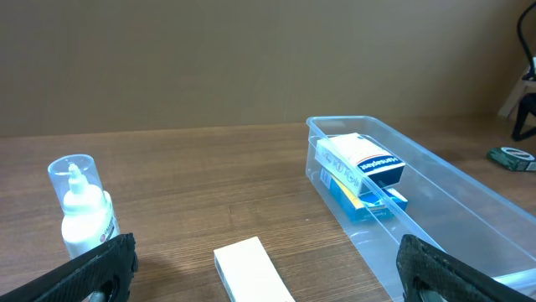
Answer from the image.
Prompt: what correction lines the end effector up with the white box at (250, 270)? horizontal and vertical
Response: Left 1.7 centimetres and down 15.0 centimetres

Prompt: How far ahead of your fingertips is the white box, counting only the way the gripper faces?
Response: 11.8 centimetres

